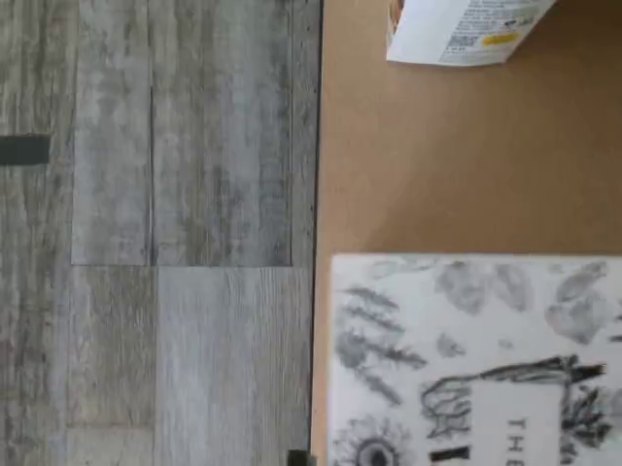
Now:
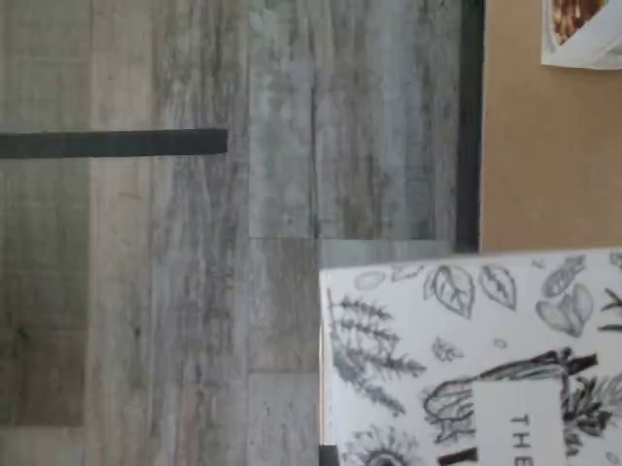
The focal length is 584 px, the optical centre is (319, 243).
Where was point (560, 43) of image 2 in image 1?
[393, 31]
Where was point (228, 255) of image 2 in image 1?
[47, 285]
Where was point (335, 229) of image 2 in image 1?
[176, 254]
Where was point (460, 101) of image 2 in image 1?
[322, 106]
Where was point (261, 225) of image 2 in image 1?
[87, 249]
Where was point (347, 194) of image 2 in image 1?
[190, 213]
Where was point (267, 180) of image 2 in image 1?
[96, 195]
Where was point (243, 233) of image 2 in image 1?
[65, 258]
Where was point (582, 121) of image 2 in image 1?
[434, 127]
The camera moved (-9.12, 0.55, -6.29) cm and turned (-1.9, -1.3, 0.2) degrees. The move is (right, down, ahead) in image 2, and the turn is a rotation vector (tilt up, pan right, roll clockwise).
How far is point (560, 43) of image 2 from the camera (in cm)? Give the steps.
Match in image 1: (393, 31)
Lens distortion: small
Without the rotation = (393, 31) rotated by (1.9, 1.3, -0.2) degrees = (407, 8)
Shift in x = 407 - 560 = -153 px
Pixels from centre = 407 - 319 = 88 px
Depth = (focal length * move right - pixels from centre * move ahead) / shift = (584 * (-9.12) - 88 * (-6.29)) / (-153) = (-5326.08 - (-553.52)) / (-153) = -4772.56 / (-153) = 31.2 cm
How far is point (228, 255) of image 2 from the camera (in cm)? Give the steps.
Match in image 1: (47, 285)
Lens distortion: small
Without the rotation = (47, 285) rotated by (1.9, 1.3, -0.2) degrees = (64, 266)
Shift in x = 64 - 228 = -164 px
Pixels from centre = 64 - 319 = -255 px
Depth = (focal length * move right - pixels from centre * move ahead) / shift = (584 * (-9.12) - (-255) * (-6.29)) / (-164) = (-5326.08 - 1603.95) / (-164) = -6930.03 / (-164) = 42.3 cm
